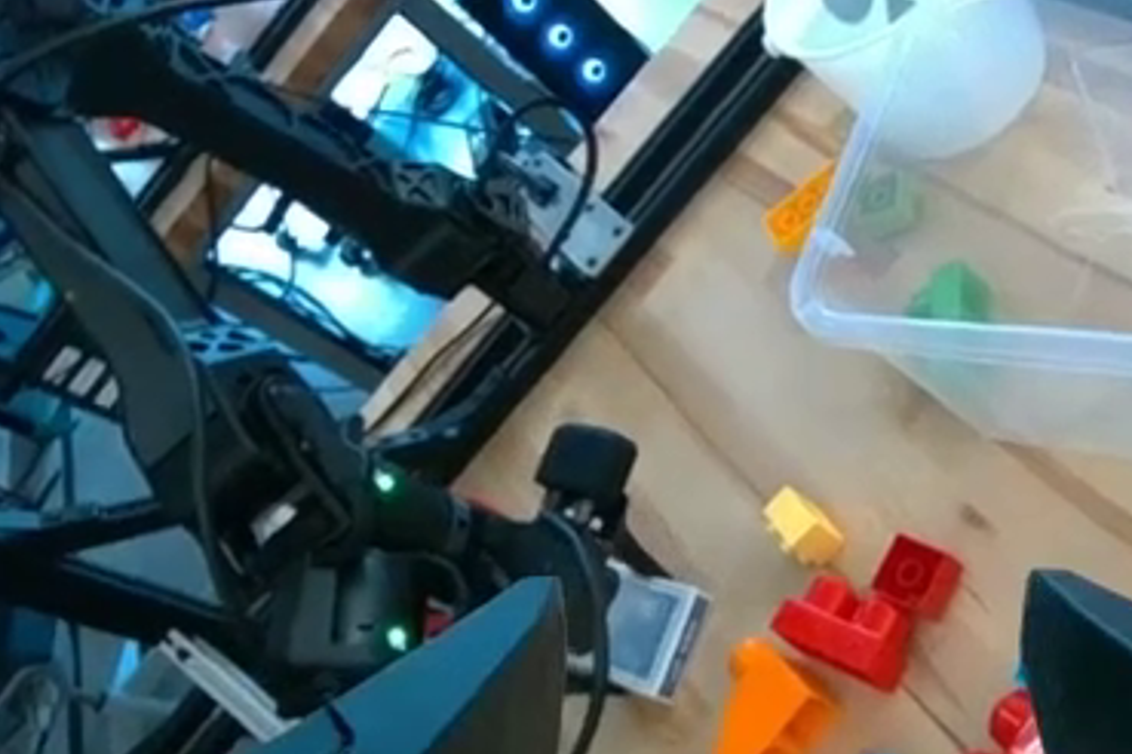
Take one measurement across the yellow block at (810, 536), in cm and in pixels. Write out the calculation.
Real size ~ 4.6 cm
Opposite edges: (771, 498), (832, 558)
Size in the image = sqrt((832 - 771)**2 + (558 - 498)**2) = 86 px
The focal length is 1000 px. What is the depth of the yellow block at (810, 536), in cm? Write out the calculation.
Distance from the camera = focal length * real size / size in the image = 1000 * 4.6 / 86 = 53.5 cm
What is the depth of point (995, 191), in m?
0.582
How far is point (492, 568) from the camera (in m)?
0.505
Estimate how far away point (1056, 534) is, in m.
0.471
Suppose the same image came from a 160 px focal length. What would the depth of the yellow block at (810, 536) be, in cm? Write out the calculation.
Distance from the camera = focal length * real size / size in the image = 160 * 4.6 / 86 = 8.6 cm
